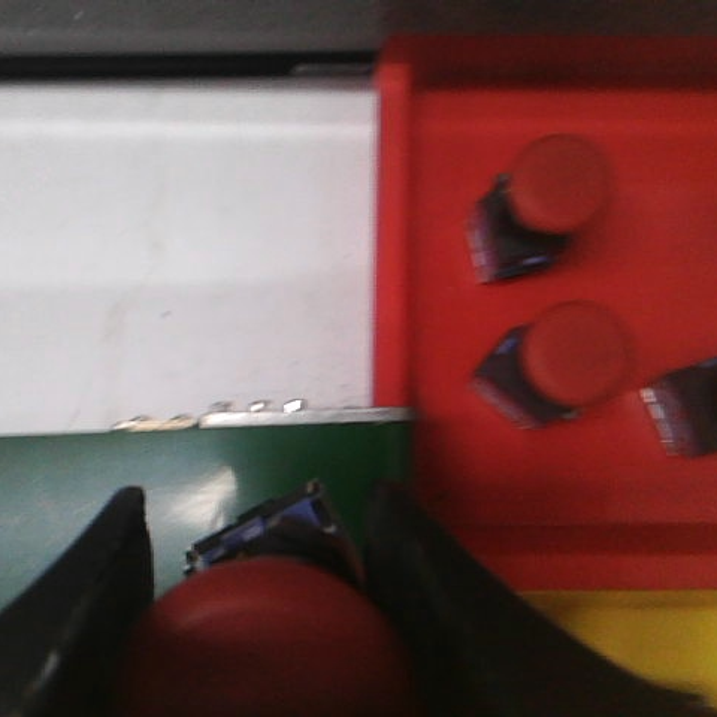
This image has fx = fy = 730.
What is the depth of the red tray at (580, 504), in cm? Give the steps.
Real size ≈ 22.7 cm
Edges: (556, 38), (556, 587)
Size in the image = 587 − 38 = 549 px
Distance from the camera = focal length × real size ÷ size in the image = 730 × 22.7 ÷ 549 = 30.2 cm
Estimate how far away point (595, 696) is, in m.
0.062
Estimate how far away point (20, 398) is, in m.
0.343
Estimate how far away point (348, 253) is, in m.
0.352
